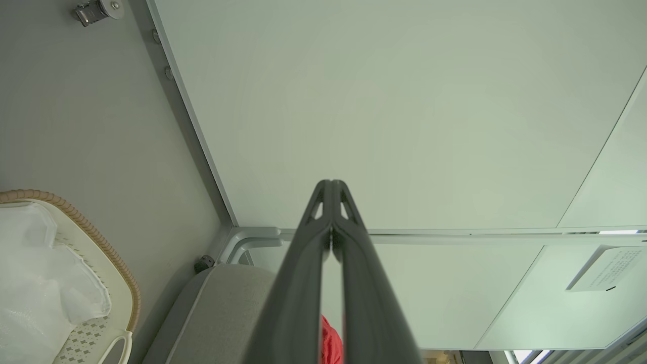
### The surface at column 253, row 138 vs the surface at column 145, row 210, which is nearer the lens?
the surface at column 145, row 210

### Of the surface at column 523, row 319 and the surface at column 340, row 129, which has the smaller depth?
the surface at column 340, row 129

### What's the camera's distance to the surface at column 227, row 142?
78.2 centimetres

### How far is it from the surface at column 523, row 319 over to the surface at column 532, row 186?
87.3 centimetres

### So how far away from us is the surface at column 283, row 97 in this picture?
69.4 centimetres

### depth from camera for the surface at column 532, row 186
78.8 centimetres

